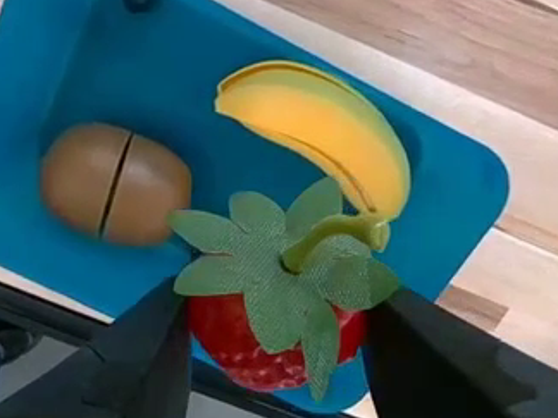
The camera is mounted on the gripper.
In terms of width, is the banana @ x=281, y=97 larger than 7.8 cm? no
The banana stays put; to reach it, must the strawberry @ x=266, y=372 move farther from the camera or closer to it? farther
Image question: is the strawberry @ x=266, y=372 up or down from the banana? down
